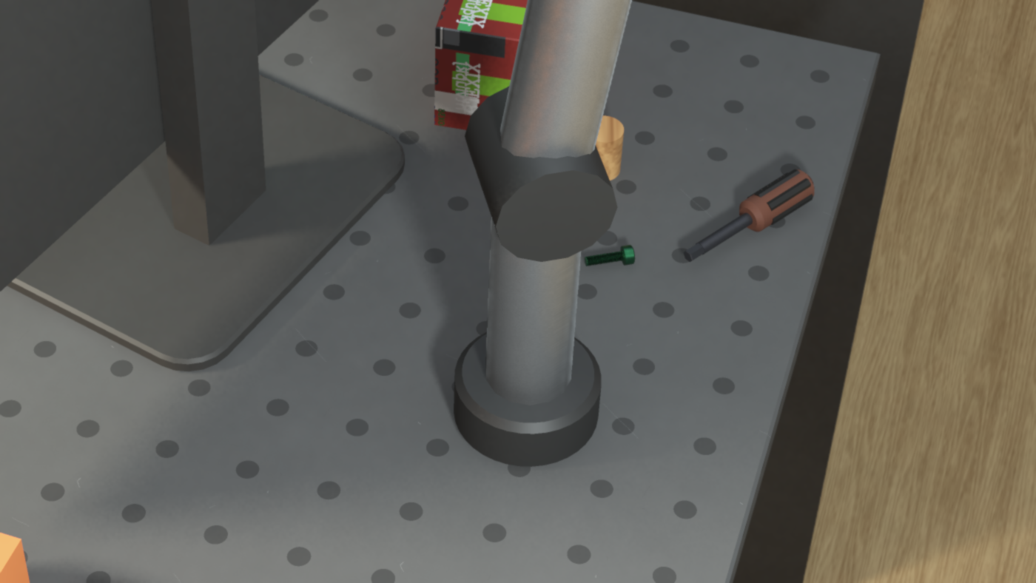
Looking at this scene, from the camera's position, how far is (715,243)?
4.381ft

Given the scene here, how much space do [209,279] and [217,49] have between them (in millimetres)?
139

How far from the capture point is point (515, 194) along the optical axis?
1.09 metres

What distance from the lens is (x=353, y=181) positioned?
136.4cm

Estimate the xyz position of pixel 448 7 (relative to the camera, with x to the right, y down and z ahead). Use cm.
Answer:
(-4.1, -16.8, 137.1)

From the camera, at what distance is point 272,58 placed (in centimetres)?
145.3

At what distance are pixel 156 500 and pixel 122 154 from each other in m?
0.19

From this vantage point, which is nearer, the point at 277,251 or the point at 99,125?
the point at 99,125

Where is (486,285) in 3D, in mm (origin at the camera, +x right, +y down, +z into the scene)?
(-18, -3, 1323)

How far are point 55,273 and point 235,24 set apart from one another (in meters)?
0.18

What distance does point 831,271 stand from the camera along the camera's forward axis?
1.99 m

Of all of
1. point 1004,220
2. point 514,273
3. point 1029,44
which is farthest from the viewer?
point 1029,44

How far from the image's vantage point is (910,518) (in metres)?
2.40

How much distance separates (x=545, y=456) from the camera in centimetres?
122.3

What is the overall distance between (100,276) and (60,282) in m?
0.02

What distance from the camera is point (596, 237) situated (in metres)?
1.12
